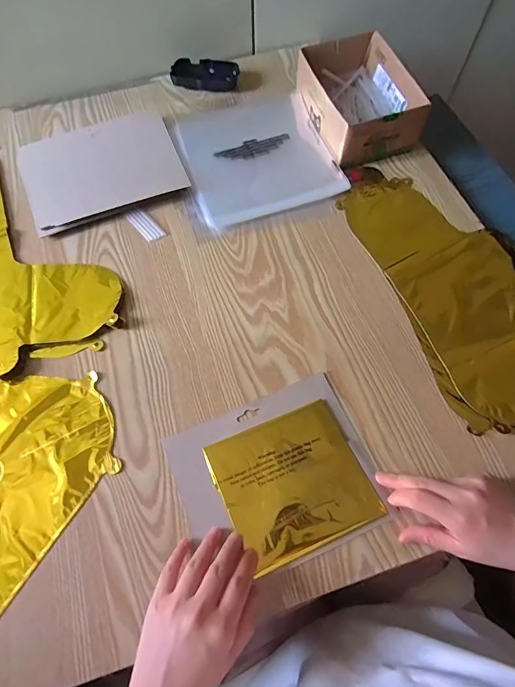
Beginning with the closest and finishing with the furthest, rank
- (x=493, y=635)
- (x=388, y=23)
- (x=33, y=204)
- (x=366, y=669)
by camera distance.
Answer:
(x=366, y=669) → (x=493, y=635) → (x=33, y=204) → (x=388, y=23)

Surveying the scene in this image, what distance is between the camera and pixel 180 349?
474 mm

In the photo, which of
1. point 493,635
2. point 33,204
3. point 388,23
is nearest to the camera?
point 493,635

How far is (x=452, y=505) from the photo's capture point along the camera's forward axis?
0.348 m

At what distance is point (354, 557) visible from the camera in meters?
0.374

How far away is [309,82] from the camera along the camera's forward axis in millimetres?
597

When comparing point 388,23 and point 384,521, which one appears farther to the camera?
point 388,23

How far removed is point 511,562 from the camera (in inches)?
13.19

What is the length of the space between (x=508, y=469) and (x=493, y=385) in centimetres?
9.1

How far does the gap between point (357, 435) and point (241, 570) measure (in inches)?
7.00

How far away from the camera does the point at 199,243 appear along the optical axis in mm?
542

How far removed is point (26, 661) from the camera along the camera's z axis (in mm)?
343

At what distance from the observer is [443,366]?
0.458 m

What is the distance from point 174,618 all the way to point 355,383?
288mm

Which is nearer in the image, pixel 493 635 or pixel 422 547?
pixel 422 547

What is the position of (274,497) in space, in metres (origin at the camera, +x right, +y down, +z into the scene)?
(0.016, 0.155, 0.394)

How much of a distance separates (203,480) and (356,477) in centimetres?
15.8

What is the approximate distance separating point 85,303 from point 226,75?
469 millimetres

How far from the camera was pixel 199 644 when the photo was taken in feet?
0.957

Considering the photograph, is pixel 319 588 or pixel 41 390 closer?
pixel 319 588

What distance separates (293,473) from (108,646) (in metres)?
0.228

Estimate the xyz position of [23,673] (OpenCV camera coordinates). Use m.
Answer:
(-0.210, 0.295, 0.339)

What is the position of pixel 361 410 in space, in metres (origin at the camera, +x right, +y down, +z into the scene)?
(0.115, 0.074, 0.439)
